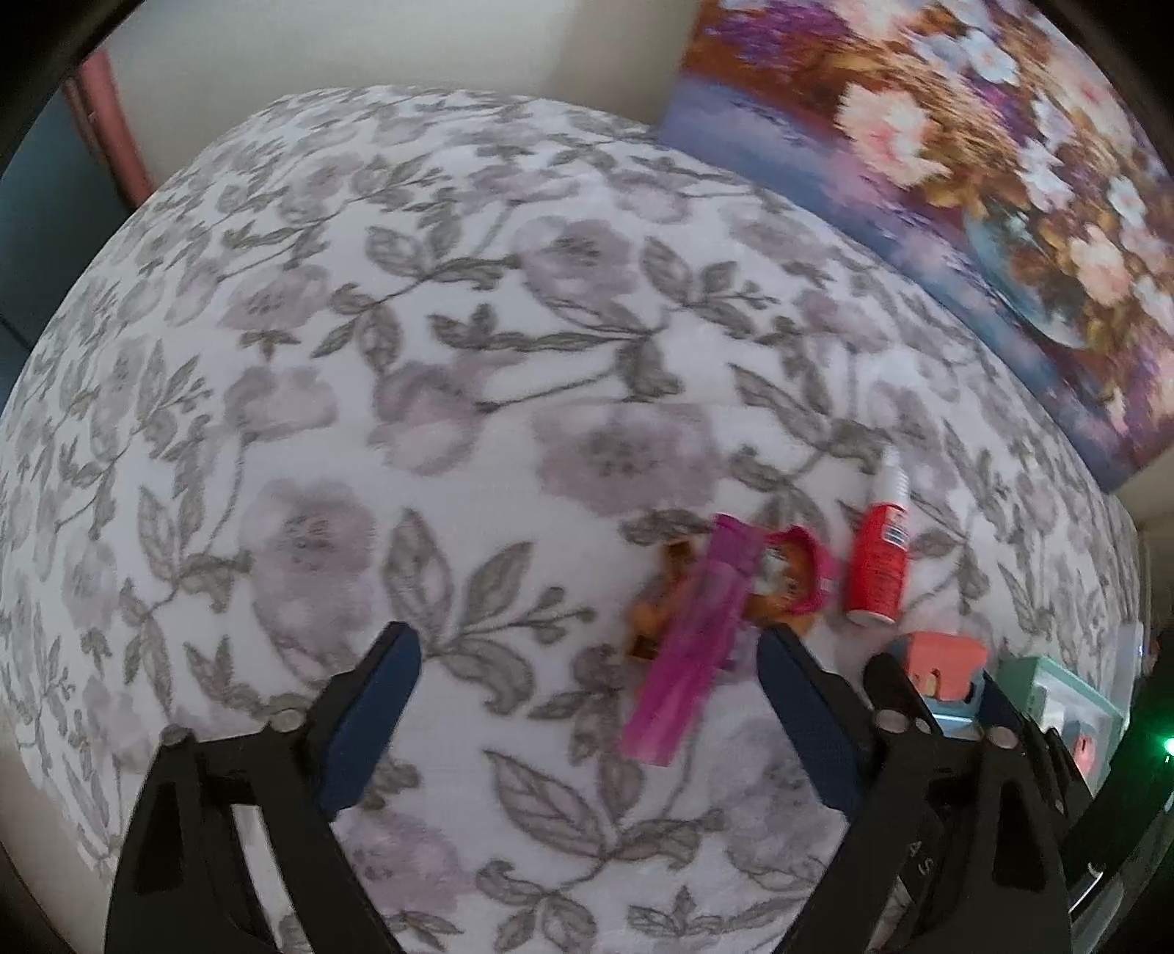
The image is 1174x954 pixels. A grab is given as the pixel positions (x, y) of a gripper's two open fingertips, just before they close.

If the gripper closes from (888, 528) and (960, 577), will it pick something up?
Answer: No

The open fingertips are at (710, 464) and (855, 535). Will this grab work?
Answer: No

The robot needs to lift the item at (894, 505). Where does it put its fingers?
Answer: [[843, 510], [909, 554]]

